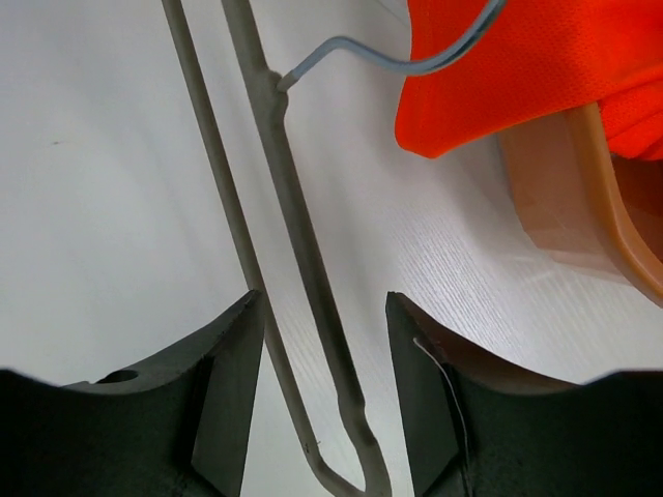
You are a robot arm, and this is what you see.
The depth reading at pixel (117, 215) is 355 mm.
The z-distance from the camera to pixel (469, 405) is 65 mm.
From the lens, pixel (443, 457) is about 80 mm away.
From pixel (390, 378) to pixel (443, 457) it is 255 mm.
